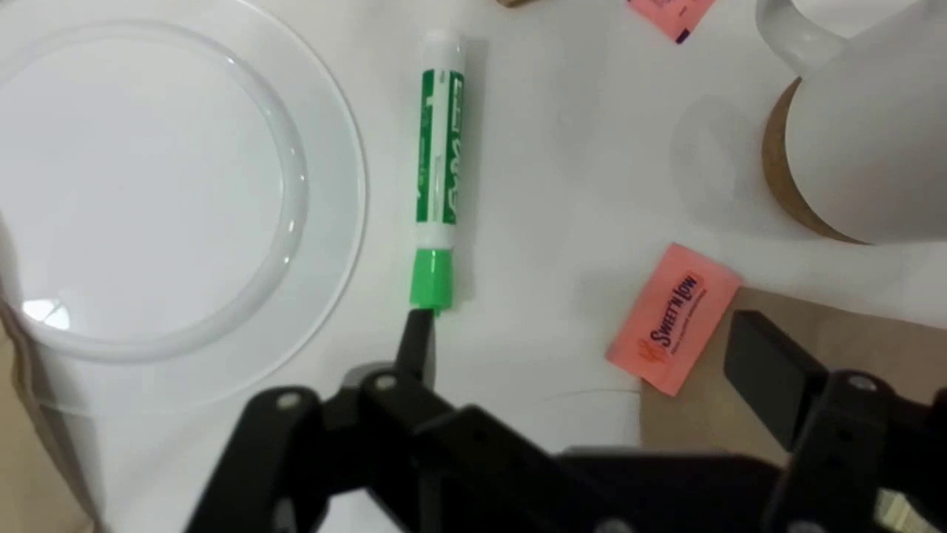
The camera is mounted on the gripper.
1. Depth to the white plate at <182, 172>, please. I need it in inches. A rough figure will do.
Approximately 9 in
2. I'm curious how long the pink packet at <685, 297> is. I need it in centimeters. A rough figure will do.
Approximately 6 cm
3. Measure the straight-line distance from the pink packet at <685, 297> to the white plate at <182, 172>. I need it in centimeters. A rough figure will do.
Approximately 22 cm
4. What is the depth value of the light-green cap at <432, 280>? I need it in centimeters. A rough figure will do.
Approximately 22 cm
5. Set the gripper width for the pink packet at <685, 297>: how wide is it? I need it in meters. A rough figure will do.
Approximately 0.04 m
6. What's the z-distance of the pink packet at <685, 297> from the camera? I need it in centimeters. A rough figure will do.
Approximately 24 cm
